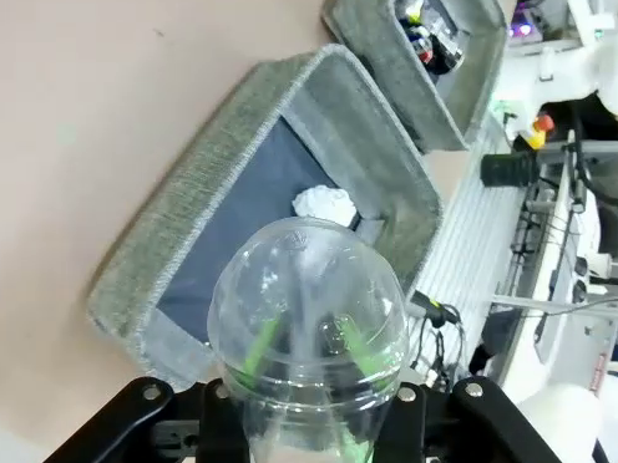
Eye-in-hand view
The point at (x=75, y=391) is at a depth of 292 mm.
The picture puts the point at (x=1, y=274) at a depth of 255 mm.
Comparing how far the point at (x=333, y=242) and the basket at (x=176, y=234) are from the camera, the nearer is the point at (x=333, y=242).
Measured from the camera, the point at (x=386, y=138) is 410 mm away.
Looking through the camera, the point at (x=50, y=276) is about 279 mm away.
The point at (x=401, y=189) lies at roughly 465 mm from the camera.
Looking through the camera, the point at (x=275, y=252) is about 117 mm away.
